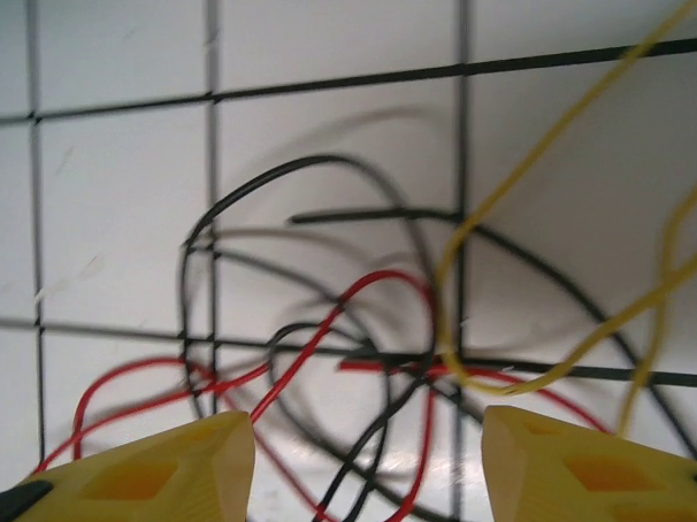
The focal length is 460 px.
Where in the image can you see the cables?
(332,327)

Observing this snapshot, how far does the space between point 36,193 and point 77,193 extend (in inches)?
1.04

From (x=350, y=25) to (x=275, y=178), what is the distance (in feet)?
0.204

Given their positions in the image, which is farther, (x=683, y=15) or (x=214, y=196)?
(x=214, y=196)

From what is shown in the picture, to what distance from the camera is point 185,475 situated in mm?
66

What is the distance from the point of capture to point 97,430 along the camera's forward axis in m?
0.211

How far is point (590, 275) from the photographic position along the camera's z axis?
14.3 centimetres

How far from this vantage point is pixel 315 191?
0.172m

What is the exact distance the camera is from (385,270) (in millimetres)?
162

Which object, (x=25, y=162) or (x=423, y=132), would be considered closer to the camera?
(x=423, y=132)

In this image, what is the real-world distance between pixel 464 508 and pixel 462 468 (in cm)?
1.5

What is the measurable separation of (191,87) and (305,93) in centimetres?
5.2

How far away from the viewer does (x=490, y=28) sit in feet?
0.492

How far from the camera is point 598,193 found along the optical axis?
0.141 metres

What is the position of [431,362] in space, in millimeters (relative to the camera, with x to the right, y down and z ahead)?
(29, 35, 157)

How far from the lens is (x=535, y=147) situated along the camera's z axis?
5.77 inches

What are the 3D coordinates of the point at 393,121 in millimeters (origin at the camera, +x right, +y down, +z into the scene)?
(16, -50, 161)

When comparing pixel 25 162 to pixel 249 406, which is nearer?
pixel 249 406
